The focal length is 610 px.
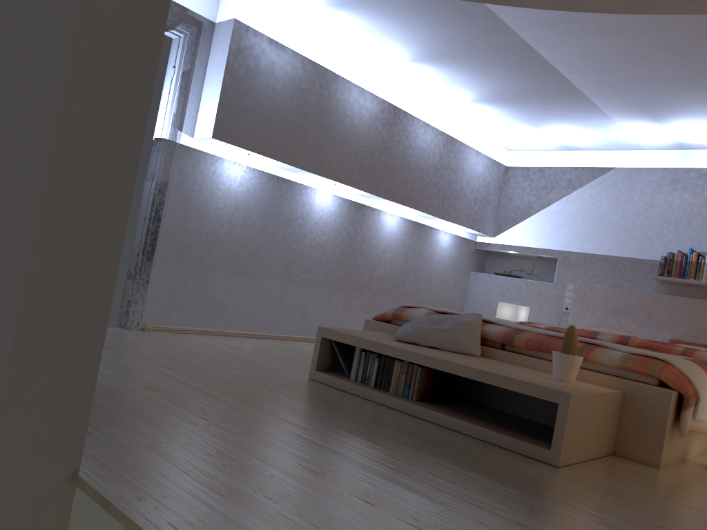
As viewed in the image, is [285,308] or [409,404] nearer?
[409,404]

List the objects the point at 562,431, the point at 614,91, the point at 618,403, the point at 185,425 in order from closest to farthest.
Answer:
the point at 185,425 → the point at 562,431 → the point at 618,403 → the point at 614,91

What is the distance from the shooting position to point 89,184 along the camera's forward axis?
1.47 m

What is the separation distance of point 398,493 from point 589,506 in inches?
27.5

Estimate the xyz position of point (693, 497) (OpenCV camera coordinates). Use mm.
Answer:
(1333, 913, 2400)

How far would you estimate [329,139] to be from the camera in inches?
194

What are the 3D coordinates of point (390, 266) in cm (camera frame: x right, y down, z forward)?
(36, 1, 604)

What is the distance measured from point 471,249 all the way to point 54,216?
19.8ft

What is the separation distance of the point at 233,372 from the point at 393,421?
0.96 metres

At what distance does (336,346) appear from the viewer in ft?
11.5

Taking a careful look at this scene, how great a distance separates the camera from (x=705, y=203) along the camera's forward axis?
5592mm

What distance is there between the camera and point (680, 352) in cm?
454

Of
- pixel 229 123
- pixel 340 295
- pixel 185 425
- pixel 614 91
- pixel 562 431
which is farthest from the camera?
pixel 340 295

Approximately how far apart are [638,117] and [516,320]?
85.5 inches

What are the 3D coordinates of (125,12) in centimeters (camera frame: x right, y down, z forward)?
(-55, -61, 149)

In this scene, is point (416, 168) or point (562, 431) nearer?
point (562, 431)

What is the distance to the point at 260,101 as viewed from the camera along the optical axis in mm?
4400

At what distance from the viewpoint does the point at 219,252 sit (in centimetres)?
455

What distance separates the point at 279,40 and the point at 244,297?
194 cm

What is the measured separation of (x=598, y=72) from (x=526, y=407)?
2.58 meters

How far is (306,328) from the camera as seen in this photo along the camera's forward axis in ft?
17.4

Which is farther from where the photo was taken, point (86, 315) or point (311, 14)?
point (311, 14)

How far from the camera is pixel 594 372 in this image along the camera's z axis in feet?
10.3
